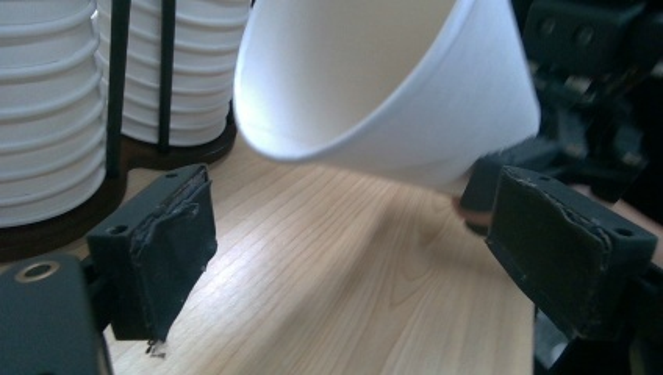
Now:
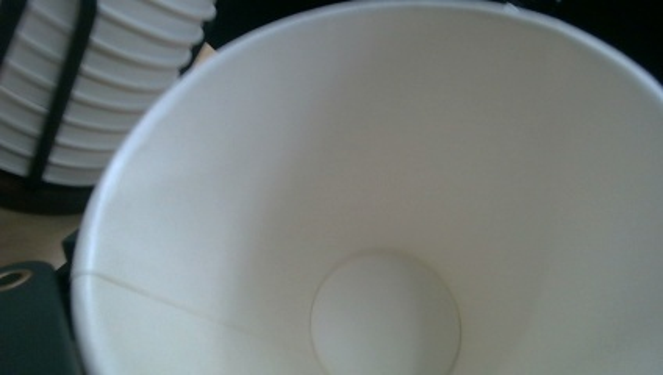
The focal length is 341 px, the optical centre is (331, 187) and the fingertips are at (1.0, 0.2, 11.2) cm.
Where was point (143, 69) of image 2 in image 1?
[217, 32]
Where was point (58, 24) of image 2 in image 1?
[152, 10]
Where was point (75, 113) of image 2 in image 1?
[179, 83]
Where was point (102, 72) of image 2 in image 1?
[190, 43]
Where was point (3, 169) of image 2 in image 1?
[141, 140]
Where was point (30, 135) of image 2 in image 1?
[153, 108]
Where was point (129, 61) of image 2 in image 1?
[206, 28]
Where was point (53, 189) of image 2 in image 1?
[178, 151]
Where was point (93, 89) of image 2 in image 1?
[187, 60]
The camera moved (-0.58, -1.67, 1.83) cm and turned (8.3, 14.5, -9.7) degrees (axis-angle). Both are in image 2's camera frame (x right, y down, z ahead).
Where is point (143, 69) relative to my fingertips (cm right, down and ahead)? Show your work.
Same point in image 1: (217, 32)
Lens distortion: small
Without the rotation = (217, 32) rotated by (-8.3, -14.5, 9.7) degrees = (148, 50)
Disparity in y = 50 - 69 = -19 px
Pixels from centre = 50 - 187 = -137 px
Depth = (focal length * move down - pixels from centre * move ahead) / disparity = (341 * (-1.67) - (-137) * 1.83) / (-19) = (-569.47 - (-250.71)) / (-19) = -318.76 / (-19) = 16.8 cm
Right of the camera ~ -9.4 cm
Down from the camera ~ -5.9 cm
From the fingertips = (right, down, depth) - fingertips = (-9.4, -5.9, 16.8) - (1.0, 0.2, 11.2) = (-10.4, -6.1, 5.6) cm
Is that point where the fingertips would close? no
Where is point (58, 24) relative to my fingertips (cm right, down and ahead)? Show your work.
Same point in image 1: (152, 10)
Lens distortion: small
Without the rotation = (152, 10) rotated by (-8.3, -14.5, 9.7) degrees = (77, 8)
Disparity in x = 77 - 58 = 19 px
Pixels from centre = 77 - 331 = -254 px
Depth = (focal length * move right - pixels from centre * move ahead) / disparity = (341 * (-0.58) - (-254) * 1.83) / 19 = (-197.78 - (-464.82)) / 19 = 267.04 / 19 = 14.1 cm
Right of the camera = (x - centre x) * depth / focal length = (58 - 331) * 14.1 / 341 = -11.3 cm
Down from the camera = (y - centre y) * depth / focal length = (24 - 187) * 14.1 / 341 = -6.7 cm
From the fingertips = (right, down, depth) - fingertips = (-11.3, -6.7, 14.1) - (1.0, 0.2, 11.2) = (-12.3, -6.9, 2.9) cm
Is that point where the fingertips would close? no
